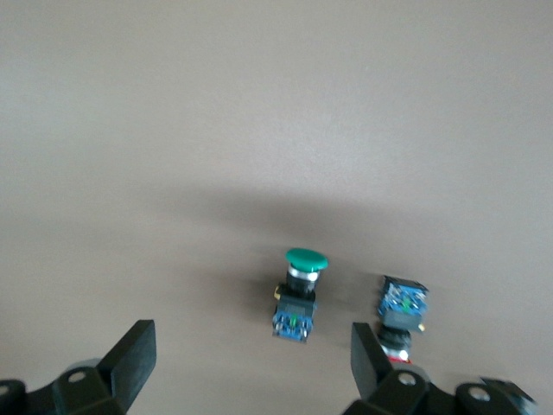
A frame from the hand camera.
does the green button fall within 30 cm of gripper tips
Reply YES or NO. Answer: YES
